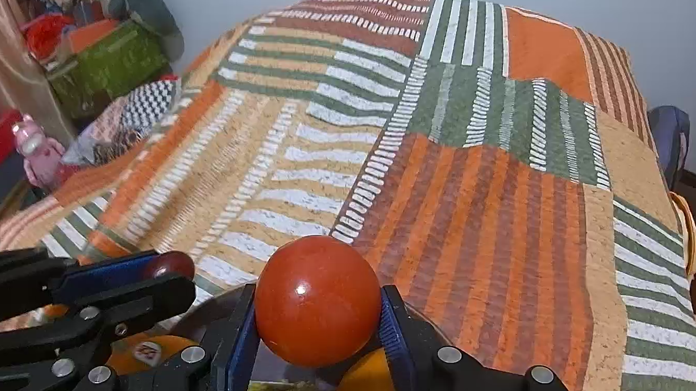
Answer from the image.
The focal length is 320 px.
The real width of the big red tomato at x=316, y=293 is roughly 0.042 meters.
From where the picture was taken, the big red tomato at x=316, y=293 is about 0.096 meters away.
